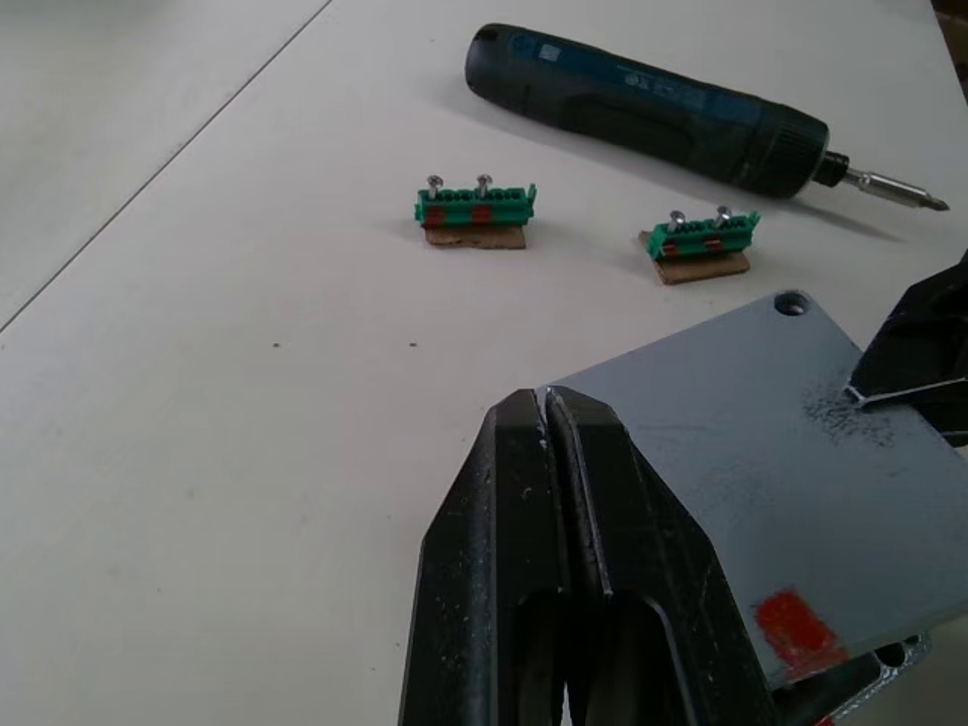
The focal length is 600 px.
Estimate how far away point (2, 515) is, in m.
0.161
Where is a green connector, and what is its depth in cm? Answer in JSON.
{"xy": [693, 238], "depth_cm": 23.6}
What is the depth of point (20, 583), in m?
0.152
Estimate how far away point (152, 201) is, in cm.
23.4
